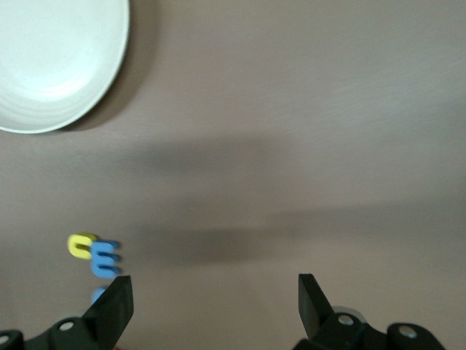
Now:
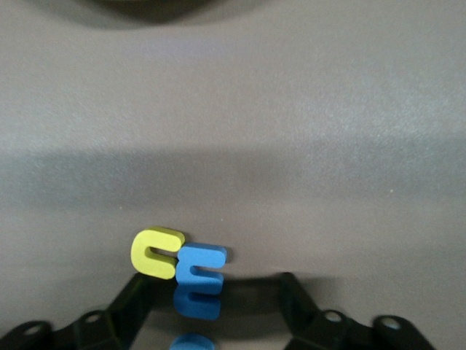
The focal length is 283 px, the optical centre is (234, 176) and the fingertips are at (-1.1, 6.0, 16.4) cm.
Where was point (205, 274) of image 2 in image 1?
[106, 255]
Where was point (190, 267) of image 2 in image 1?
[97, 253]
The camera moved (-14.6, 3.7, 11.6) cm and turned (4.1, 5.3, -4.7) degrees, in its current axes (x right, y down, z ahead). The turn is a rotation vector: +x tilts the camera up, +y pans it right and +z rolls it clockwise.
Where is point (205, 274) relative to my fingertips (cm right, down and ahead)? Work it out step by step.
In image 1: (106, 255)
Lens distortion: small
With the camera's turn undone = (106, 255) rotated by (-4.1, -5.3, 4.7) degrees = (62, 269)
Parallax in x = 62 - 205 = -143 px
Pixels from centre = 62 - 234 = -172 px
Depth = (focal length * move right - pixels from centre * move ahead) / parallax = (283 * (-14.6) - (-172) * 11.6) / (-143) = (-4131.8 - (-1995.2)) / (-143) = -2136.6 / (-143) = 14.9 cm
Right of the camera = (x - centre x) * depth / focal length = (205 - 234) * 14.9 / 283 = -1.5 cm
Down from the camera = (y - centre y) * depth / focal length = (274 - 176) * 14.9 / 283 = 5.2 cm
From the fingertips = (right, down, depth) - fingertips = (-1.5, 5.2, 14.9) - (-1.1, 6.0, 16.4) = (-0.4, -0.8, -1.5) cm
Would the fingertips close on that exact spot? yes
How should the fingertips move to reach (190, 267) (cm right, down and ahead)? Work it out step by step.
In image 1: (97, 253)
Lens distortion: small
With the camera's turn undone = (97, 253) rotated by (-4.1, -5.3, 4.7) degrees = (52, 266)
Parallax in x = 52 - 190 = -138 px
Pixels from centre = 52 - 234 = -182 px
Depth = (focal length * move right - pixels from centre * move ahead) / parallax = (283 * (-14.6) - (-182) * 11.6) / (-138) = (-4131.8 - (-2111.2)) / (-138) = -2020.6 / (-138) = 14.6 cm
Right of the camera = (x - centre x) * depth / focal length = (190 - 234) * 14.6 / 283 = -2.3 cm
Down from the camera = (y - centre y) * depth / focal length = (267 - 176) * 14.6 / 283 = 4.7 cm
From the fingertips = (right, down, depth) - fingertips = (-2.3, 4.7, 14.6) - (-1.1, 6.0, 16.4) = (-1.2, -1.3, -1.8) cm
Would the fingertips close on that exact spot? maybe
